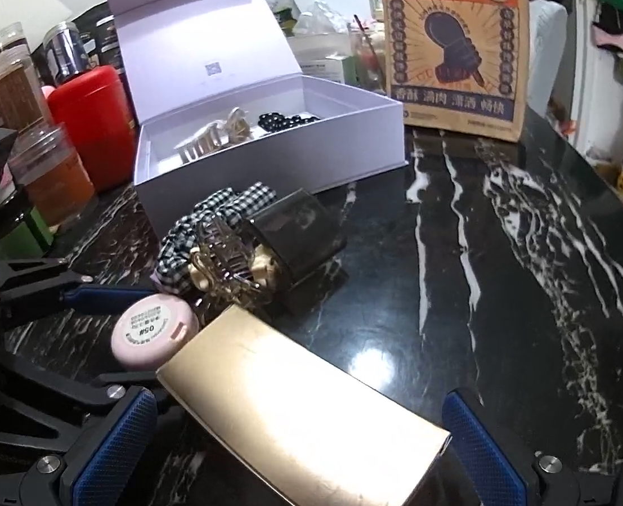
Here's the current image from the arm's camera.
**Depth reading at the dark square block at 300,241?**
Looking through the camera, the dark square block at 300,241 is about 7 inches away.

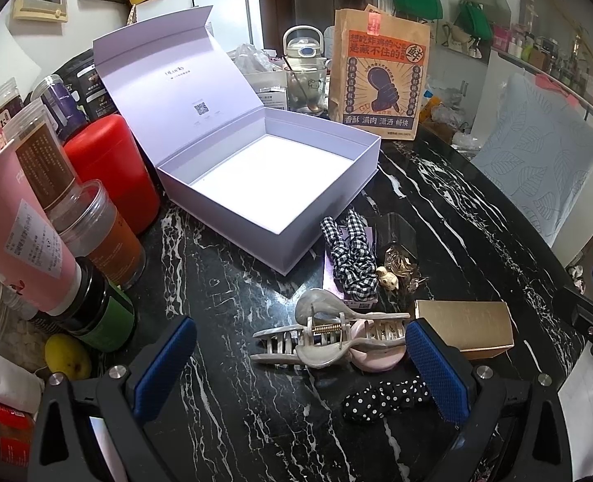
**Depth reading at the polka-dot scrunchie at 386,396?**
Looking through the camera, the polka-dot scrunchie at 386,396 is about 6 inches away.

